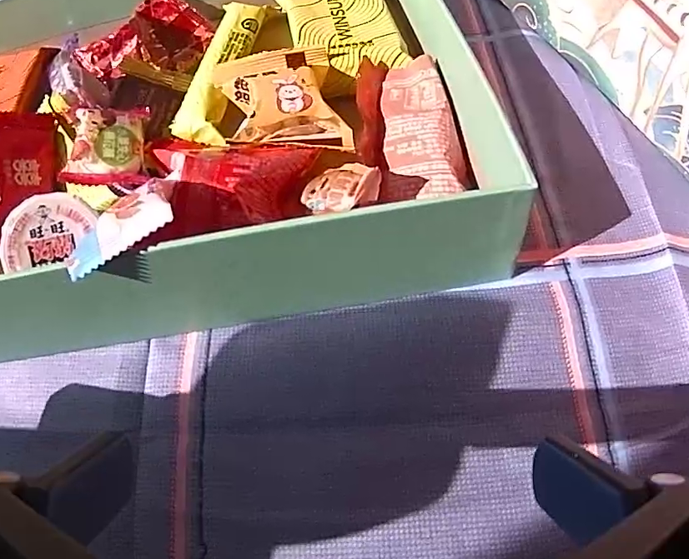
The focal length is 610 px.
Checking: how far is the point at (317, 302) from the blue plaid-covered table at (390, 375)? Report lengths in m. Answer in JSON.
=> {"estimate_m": 0.041}
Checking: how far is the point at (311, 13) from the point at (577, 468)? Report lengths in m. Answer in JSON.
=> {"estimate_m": 0.302}
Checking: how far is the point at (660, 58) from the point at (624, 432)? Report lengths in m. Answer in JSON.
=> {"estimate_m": 0.187}
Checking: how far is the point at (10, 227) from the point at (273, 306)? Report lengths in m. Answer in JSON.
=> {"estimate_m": 0.118}
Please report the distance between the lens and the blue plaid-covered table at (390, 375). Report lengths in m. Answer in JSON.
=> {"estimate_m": 0.235}
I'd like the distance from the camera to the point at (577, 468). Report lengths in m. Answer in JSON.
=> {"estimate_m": 0.105}
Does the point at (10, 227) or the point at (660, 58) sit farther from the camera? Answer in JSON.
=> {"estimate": "point at (660, 58)"}
